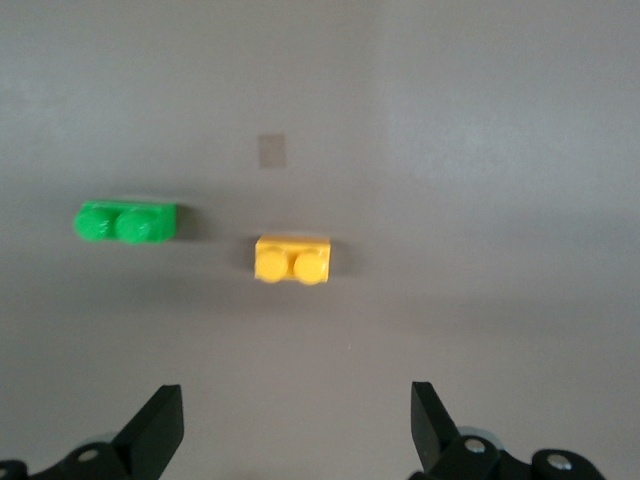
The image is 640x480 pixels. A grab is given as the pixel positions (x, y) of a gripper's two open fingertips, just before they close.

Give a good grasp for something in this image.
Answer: [[130, 189], [131, 247]]

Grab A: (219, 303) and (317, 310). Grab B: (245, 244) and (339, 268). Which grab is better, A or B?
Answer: B

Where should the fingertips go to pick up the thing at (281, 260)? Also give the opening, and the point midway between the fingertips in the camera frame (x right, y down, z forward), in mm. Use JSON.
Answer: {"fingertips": [[291, 283], [295, 228]], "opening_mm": 50, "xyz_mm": [-26, 11, 342]}

